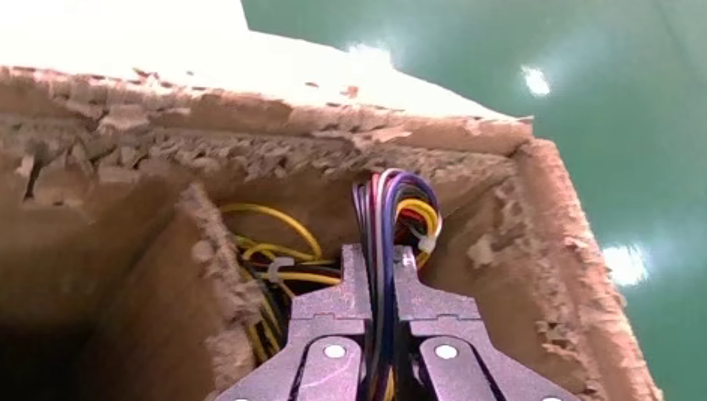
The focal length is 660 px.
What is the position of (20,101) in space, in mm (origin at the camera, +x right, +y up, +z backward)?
(-70, 21, -138)

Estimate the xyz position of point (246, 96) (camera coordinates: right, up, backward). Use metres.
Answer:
(-0.026, 0.025, -0.162)

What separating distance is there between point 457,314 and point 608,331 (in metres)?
0.077

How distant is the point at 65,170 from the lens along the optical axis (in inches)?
6.03

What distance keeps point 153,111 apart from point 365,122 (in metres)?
0.058

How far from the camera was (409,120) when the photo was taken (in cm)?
19.0

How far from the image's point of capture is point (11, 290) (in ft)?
0.621

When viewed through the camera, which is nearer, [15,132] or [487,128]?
[15,132]

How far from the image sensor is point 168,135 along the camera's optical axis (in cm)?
15.9

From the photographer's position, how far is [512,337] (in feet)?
0.665

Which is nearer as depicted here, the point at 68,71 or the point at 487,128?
the point at 68,71

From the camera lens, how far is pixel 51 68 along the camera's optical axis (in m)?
0.140

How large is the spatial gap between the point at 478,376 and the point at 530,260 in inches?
4.10

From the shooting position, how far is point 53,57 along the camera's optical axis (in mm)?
147

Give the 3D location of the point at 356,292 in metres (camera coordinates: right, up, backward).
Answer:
(0.001, -0.019, -0.137)

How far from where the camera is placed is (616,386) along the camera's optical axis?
0.581 feet

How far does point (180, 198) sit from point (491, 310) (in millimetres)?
104

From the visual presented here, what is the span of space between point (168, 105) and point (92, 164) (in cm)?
2.4

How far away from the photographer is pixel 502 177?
0.216m
